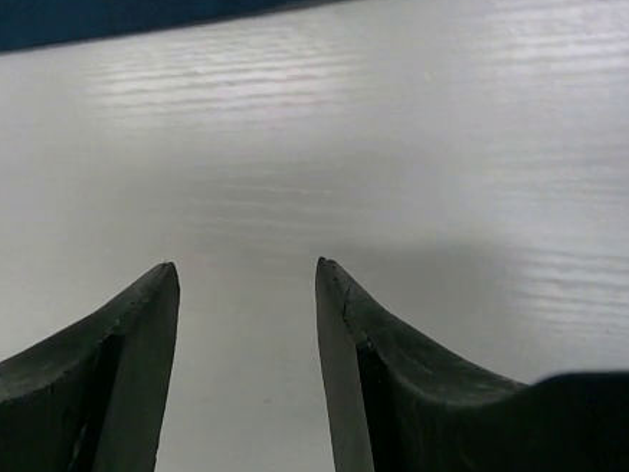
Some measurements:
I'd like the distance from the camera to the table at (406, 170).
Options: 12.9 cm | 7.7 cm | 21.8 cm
21.8 cm

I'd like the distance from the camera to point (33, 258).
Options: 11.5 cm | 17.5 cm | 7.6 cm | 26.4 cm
26.4 cm

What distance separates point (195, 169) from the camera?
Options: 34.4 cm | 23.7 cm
23.7 cm

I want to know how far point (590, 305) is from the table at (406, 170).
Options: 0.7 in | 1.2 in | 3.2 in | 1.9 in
3.2 in

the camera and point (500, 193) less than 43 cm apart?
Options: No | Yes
Yes

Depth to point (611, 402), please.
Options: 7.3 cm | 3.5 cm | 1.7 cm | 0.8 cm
3.5 cm

